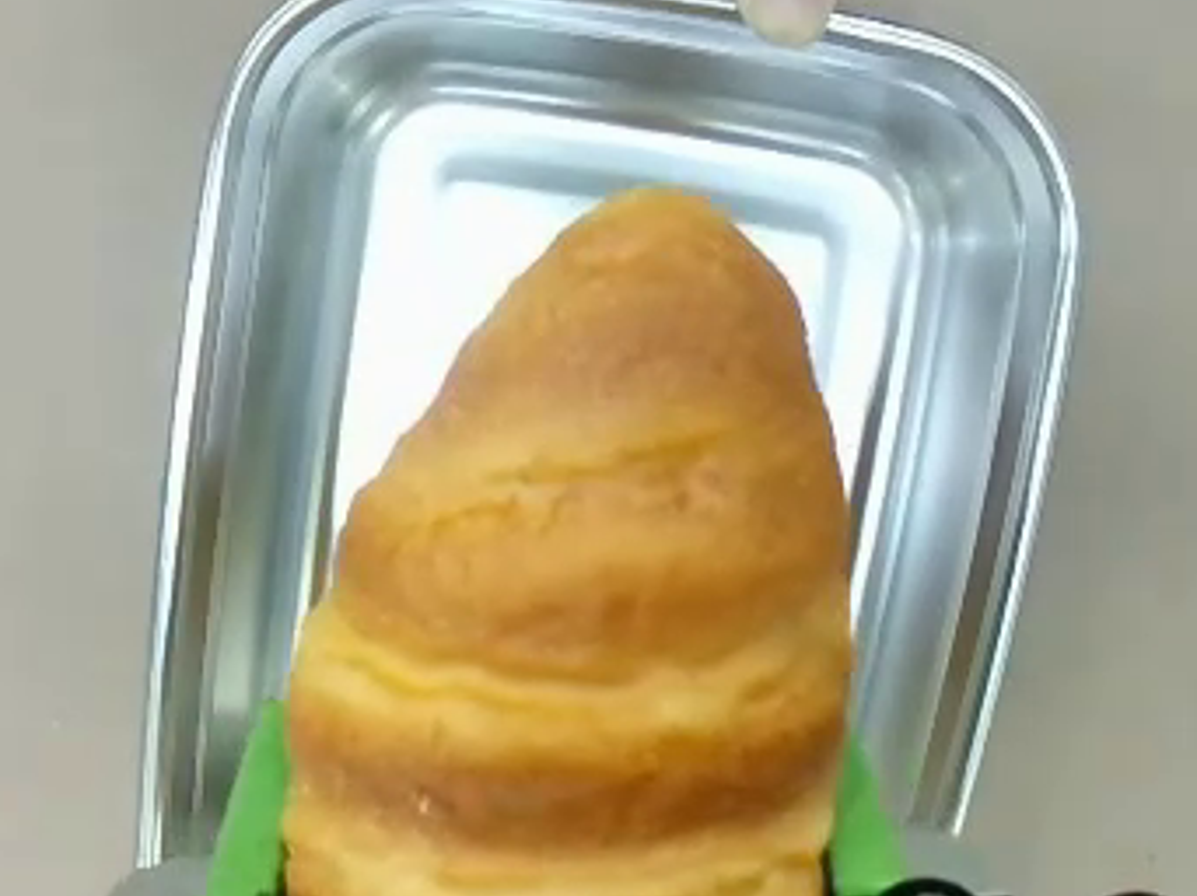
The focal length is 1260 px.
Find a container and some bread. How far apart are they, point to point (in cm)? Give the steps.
Container: pixel (428, 113), depth: about 22.4 cm
Bread: pixel (575, 656), depth: about 10.4 cm
Difference in the image plane: about 7.7 cm
Depth difference = 22.4 - 10.4 = 12.0 cm
Straight-line distance = sqrt(difference in the image plane^2 + depth difference^2) = sqrt(7.7^2 + 12.0^2) = 14.3 cm
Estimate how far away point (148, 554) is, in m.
0.245
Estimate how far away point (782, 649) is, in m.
0.108
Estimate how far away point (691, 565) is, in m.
0.103
